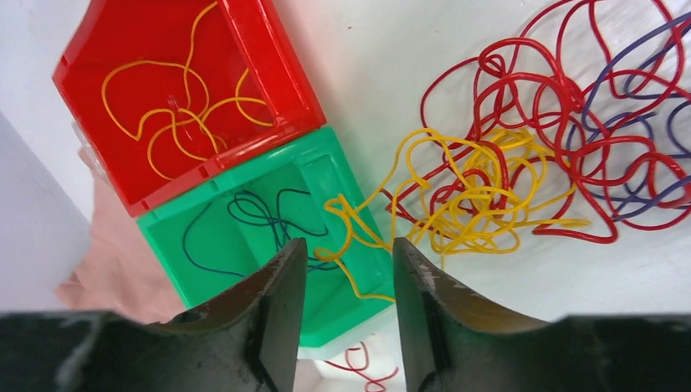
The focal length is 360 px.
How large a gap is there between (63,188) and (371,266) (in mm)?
571

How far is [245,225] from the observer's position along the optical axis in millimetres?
342

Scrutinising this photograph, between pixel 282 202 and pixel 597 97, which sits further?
pixel 282 202

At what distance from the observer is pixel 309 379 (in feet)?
1.207

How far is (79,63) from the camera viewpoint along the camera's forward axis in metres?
0.254

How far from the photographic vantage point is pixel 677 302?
17.8 cm

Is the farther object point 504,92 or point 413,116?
point 413,116

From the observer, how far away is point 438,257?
9.60 inches

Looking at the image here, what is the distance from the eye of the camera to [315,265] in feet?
1.004

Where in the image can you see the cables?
[529,155]

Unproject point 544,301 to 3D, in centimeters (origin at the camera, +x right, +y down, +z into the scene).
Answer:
(12.1, 6.4, 21.6)

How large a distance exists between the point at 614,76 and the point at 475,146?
0.067 m

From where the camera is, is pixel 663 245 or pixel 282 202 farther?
pixel 282 202

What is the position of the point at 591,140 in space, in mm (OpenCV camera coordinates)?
(117, -27, 168)

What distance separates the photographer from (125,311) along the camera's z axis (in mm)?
514

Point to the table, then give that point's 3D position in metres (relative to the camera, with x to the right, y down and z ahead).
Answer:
(371,63), at (0.016, -0.079, 0.216)

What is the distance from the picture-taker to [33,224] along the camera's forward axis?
1.802 feet

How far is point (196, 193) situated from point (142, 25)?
118mm

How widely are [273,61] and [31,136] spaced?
54.8 centimetres
